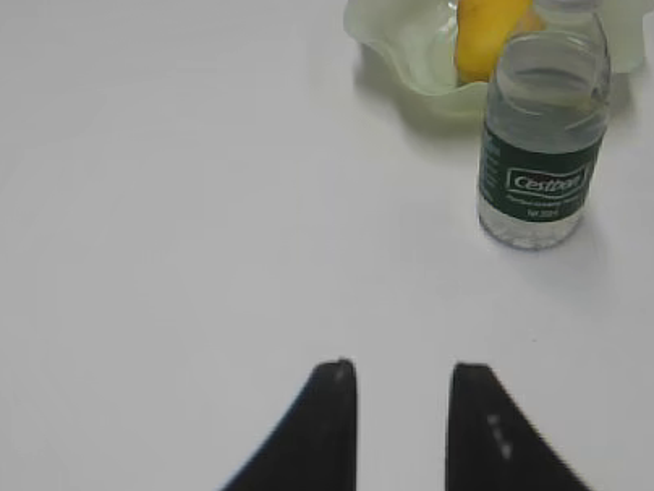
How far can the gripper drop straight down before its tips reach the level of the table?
about 244 millimeters
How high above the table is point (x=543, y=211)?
about 33 millimeters
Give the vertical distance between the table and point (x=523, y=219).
about 25 millimeters
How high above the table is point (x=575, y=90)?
about 112 millimeters
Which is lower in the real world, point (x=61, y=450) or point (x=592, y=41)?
point (x=61, y=450)
